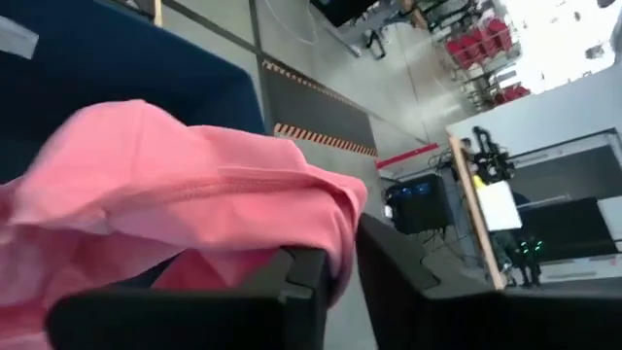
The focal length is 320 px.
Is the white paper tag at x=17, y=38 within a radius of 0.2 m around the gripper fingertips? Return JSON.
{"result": false}
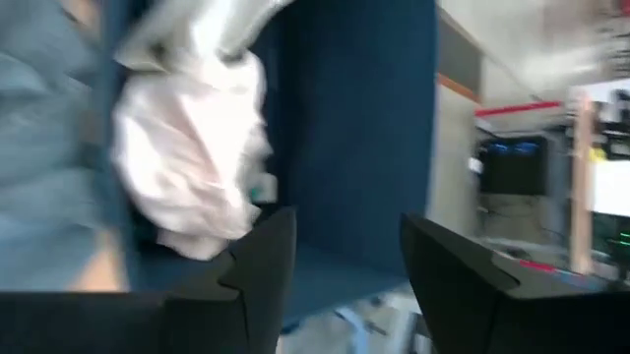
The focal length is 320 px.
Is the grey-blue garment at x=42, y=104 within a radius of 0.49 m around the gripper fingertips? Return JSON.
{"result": true}
